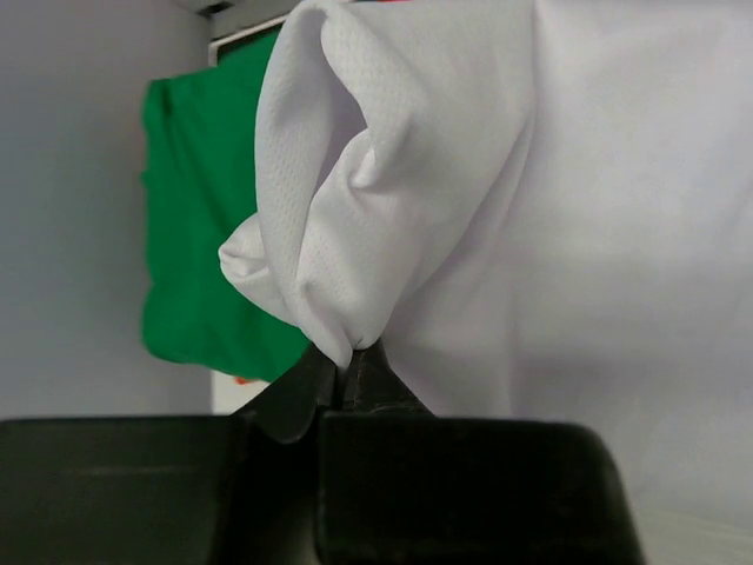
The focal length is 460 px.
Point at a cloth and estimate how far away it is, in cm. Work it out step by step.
Pixel: (200, 120)
Opposite edges: (198, 73), (227, 372)
Apparent size = √((227 - 198)² + (372 - 73)²) = 300 px
True size ≈ 20.2 cm
Distance from the camera = focal length × true size / apparent size = 460 × 20.2 / 300 = 31.0 cm
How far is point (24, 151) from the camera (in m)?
0.319
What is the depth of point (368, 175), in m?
0.109
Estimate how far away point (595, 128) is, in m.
0.176
